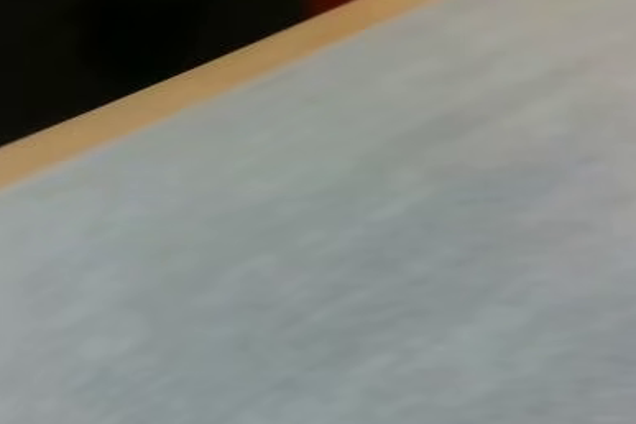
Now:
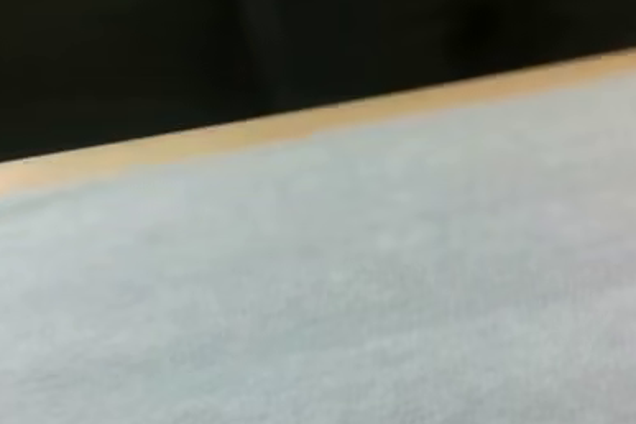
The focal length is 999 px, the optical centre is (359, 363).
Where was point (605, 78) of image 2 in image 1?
[281, 81]
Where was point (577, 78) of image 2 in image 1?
[251, 86]
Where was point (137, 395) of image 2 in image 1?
out of view
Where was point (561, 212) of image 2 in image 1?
[274, 280]
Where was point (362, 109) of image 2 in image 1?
[16, 174]
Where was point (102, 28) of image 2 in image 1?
out of view
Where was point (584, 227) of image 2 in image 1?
[302, 296]
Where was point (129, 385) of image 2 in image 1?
out of view
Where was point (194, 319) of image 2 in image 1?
out of view
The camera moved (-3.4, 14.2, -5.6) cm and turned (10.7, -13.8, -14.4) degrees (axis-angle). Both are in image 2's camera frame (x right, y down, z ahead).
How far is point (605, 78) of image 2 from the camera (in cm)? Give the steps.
Same point in image 1: (281, 81)
Lens distortion: small
Without the rotation = (281, 81) rotated by (-10.7, 13.8, 14.4) degrees = (569, 290)
Shift in y = 290 - 78 = 212 px
Pixels from centre = 290 - 363 = -73 px
Depth = (focal length · move down - pixels from centre · move ahead) / shift = (999 · 14.2 - (-73) · (-5.6)) / 212 = (14185.8 - 408.8) / 212 = 13777 / 212 = 65.0 cm
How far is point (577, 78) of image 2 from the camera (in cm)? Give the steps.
Same point in image 1: (251, 86)
Lens distortion: small
Without the rotation = (251, 86) rotated by (-10.7, 13.8, 14.4) degrees = (538, 289)
Shift in y = 289 - 78 = 211 px
Pixels from centre = 289 - 363 = -74 px
Depth = (focal length · move down - pixels from centre · move ahead) / shift = (999 · 14.2 - (-74) · (-5.6)) / 211 = (14185.8 - 414.4) / 211 = 13771.4 / 211 = 65.3 cm
